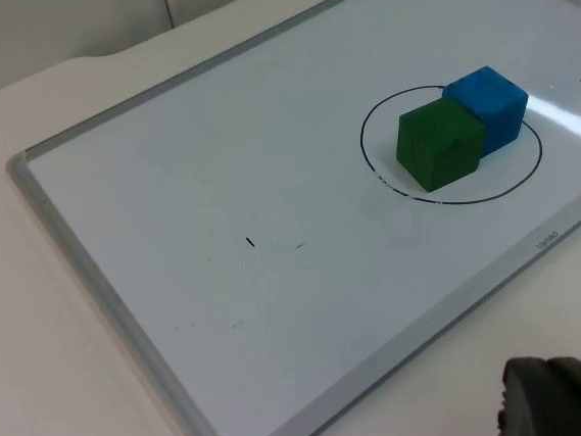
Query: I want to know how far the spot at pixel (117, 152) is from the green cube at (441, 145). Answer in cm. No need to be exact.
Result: Just about 30 centimetres.
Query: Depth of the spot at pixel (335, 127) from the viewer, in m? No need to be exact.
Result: It's roughly 0.59 metres from the lens.
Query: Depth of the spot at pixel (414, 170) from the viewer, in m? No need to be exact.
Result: Roughly 0.53 metres.
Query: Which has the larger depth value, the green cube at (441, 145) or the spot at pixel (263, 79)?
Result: I think the spot at pixel (263, 79).
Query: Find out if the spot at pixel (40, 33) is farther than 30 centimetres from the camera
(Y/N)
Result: Y.
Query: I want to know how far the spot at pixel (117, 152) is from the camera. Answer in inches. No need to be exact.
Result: Roughly 23 inches.
